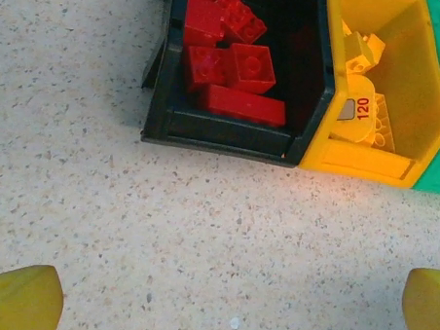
Q: How much do the fingers need to go left or right to get in line with the black container @ <235, 135>? A rough figure will do. Write numbers in words.
A: Right by three millimetres
Q: How far must you still advance to be level with the black container @ <235, 135>? A rough figure will do. Write numbers in words.
A: One hundred seventy-four millimetres
